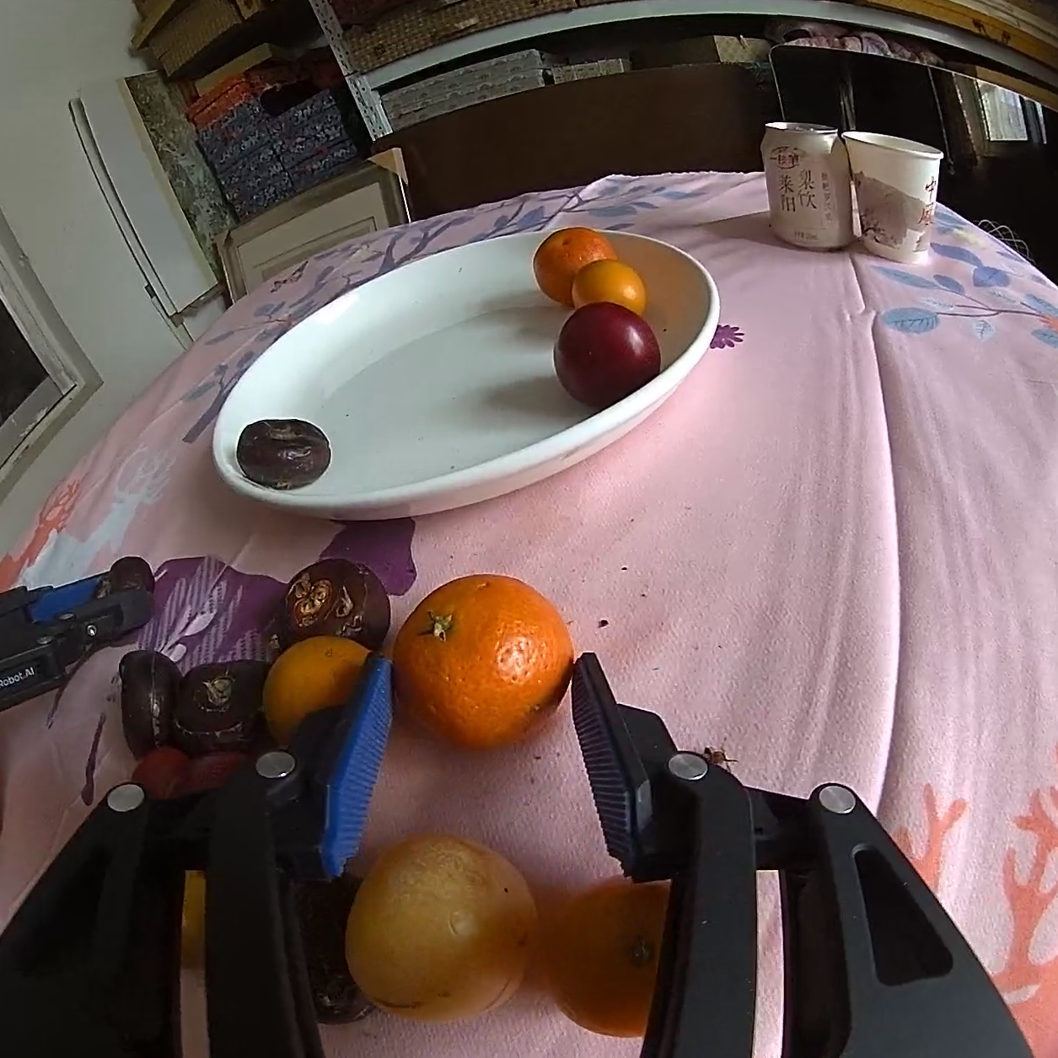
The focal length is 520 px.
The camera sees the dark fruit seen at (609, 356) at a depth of 17.3 centimetres.
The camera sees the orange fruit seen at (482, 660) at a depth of 10.6 centimetres.
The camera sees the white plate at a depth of 26.1 centimetres.
